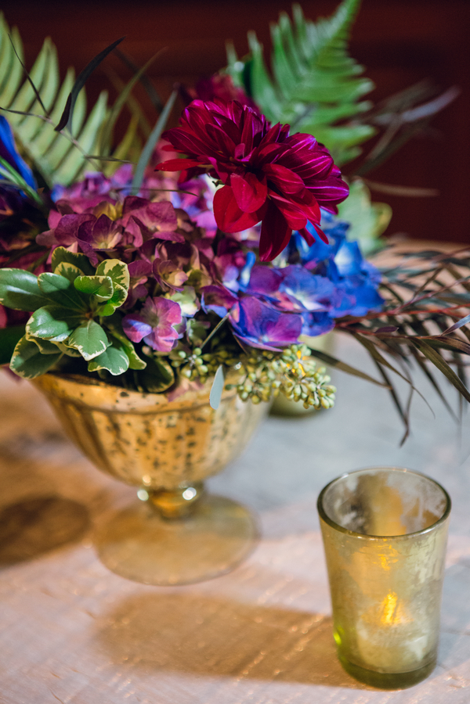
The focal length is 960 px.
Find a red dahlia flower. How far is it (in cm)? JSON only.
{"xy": [257, 171], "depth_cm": 44.6}
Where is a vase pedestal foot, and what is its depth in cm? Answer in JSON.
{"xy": [176, 541], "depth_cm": 60.8}
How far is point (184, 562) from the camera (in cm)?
58.6
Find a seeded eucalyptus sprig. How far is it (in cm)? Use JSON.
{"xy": [284, 377], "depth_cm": 50.1}
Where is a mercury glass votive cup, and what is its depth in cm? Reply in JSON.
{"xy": [385, 572], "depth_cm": 46.3}
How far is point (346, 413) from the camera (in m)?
0.75
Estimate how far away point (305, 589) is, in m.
0.56
